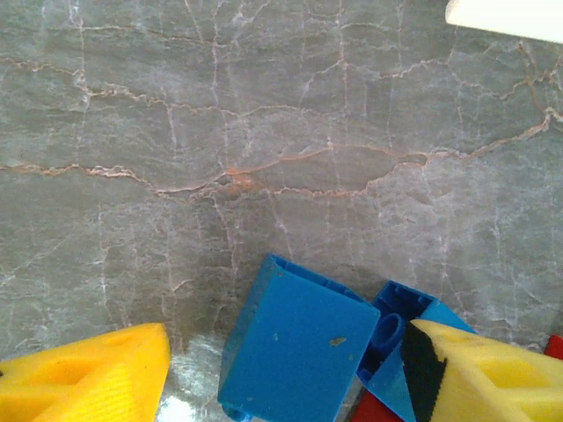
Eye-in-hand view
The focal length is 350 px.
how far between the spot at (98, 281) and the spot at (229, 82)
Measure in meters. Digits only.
0.081
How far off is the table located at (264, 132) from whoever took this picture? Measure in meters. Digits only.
0.121
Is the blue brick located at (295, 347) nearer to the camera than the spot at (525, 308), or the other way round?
blue brick located at (295, 347)
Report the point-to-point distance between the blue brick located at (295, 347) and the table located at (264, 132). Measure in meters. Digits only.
0.071
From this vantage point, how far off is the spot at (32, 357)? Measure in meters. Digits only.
0.073
